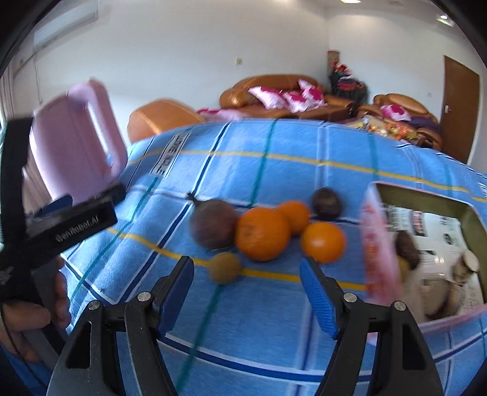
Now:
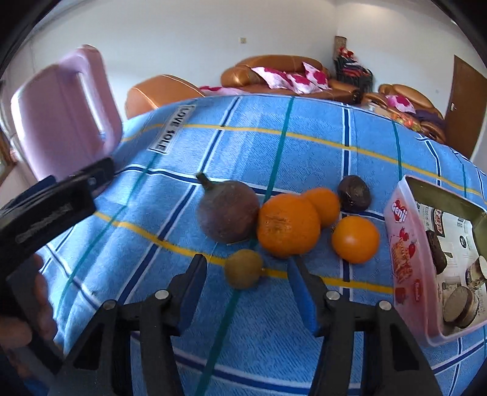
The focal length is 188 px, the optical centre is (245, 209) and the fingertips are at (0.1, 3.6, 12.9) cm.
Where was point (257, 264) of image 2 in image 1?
[235, 264]
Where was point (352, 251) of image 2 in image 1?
[319, 253]
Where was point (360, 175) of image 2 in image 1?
[334, 186]
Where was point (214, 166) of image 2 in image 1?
[205, 187]
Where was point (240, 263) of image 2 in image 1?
[220, 264]
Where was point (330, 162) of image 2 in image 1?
[305, 177]
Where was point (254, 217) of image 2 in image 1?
[233, 227]
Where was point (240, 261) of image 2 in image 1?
[220, 262]
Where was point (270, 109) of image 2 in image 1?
[254, 133]
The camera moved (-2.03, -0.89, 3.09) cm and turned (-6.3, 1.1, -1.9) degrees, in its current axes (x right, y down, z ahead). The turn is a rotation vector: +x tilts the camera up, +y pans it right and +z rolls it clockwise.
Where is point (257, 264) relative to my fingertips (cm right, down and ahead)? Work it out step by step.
In image 1: (235, 264)
Lens distortion: small
With the camera's turn undone = (235, 264) rotated by (6.3, -1.1, 1.9) degrees = (230, 242)
Shift in x = 230 − 257 = -27 px
Pixels from centre = 230 − 245 = -15 px
Depth = (focal length × move right − pixels from centre × move ahead) / shift = (188 × (-2.03) − (-15) × 3.09) / (-27) = (-381.64 − (-46.35)) / (-27) = -335.29 / (-27) = 12.4 cm
Right of the camera = (x − centre x) × depth / focal length = (257 − 245) × 12.4 / 188 = 0.8 cm
Down from the camera = (y − centre y) × depth / focal length = (264 − 209) × 12.4 / 188 = 3.6 cm
From the fingertips = (right, down, depth) − fingertips = (0.8, 3.6, 12.4) − (0.1, 3.6, 12.9) = (0.7, 0.0, -0.5) cm
Would closing now pinch that exact spot? yes
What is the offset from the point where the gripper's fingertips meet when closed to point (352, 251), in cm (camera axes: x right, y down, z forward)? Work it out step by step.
In image 1: (319, 253)
Lens distortion: too large to triangulate
Depth ≈ 11.8 cm
Right of the camera ≈ 7.8 cm
Down from the camera ≈ 3.0 cm
From the fingertips = (right, down, depth) − fingertips = (7.8, 3.0, 11.8) − (0.1, 3.6, 12.9) = (7.7, -0.6, -1.1) cm
Would closing now pinch that exact spot? no
